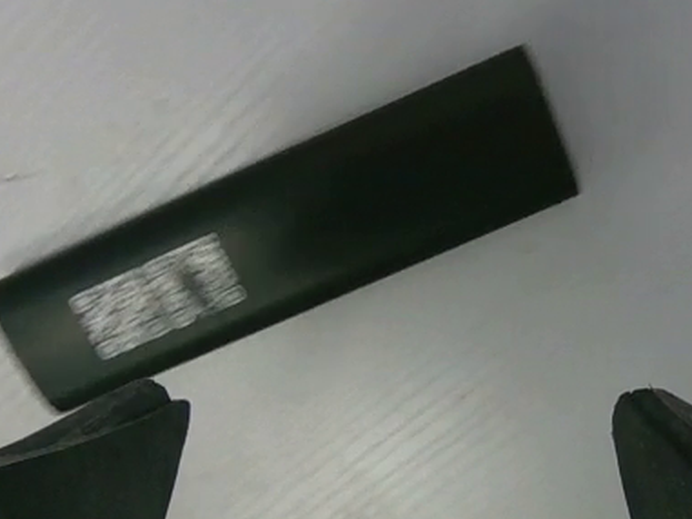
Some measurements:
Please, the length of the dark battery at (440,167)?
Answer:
14.8 cm.
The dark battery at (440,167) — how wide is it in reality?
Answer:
Probably around 3.8 cm.
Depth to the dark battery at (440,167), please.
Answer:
The depth is 19.2 cm.
